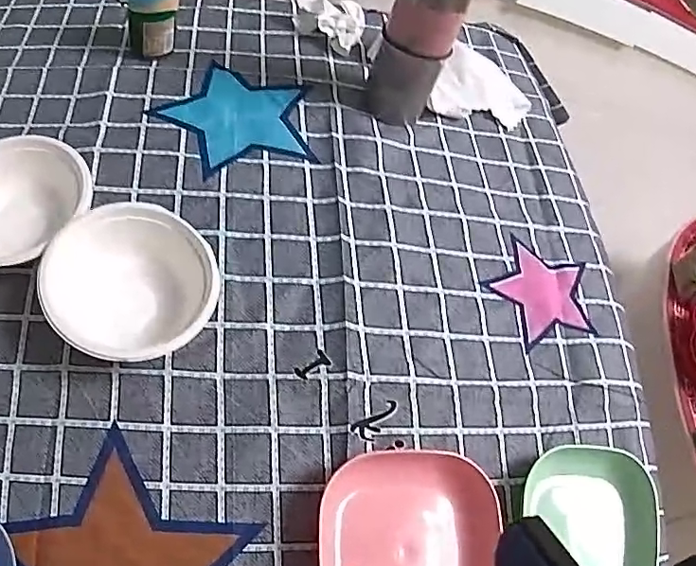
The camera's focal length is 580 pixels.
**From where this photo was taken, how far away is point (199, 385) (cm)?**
40.7

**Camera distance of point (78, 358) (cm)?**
39.2

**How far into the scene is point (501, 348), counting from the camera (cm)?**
49.0

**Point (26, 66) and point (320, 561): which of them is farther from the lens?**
point (26, 66)

